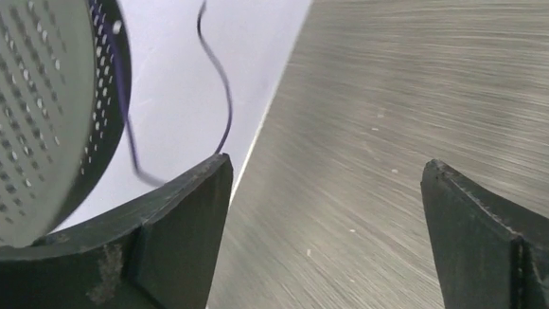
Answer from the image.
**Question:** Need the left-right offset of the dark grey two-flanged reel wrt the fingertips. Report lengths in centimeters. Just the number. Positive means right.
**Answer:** -9.2

